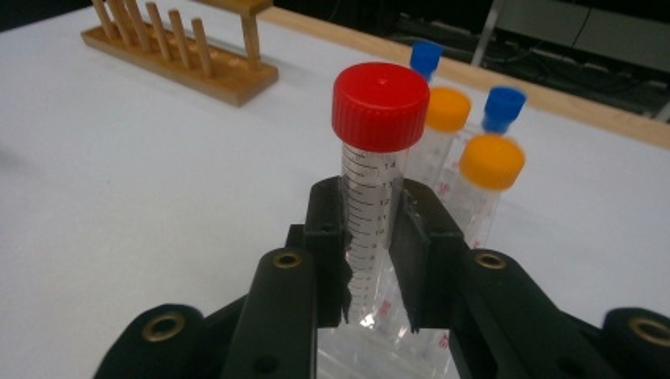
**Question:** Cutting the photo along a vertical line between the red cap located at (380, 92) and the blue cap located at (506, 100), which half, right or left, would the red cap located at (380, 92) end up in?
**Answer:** left

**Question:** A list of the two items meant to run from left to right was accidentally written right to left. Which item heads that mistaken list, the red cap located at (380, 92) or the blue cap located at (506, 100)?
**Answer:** the blue cap

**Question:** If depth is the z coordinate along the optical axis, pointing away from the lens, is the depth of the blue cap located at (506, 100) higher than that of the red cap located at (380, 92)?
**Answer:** yes

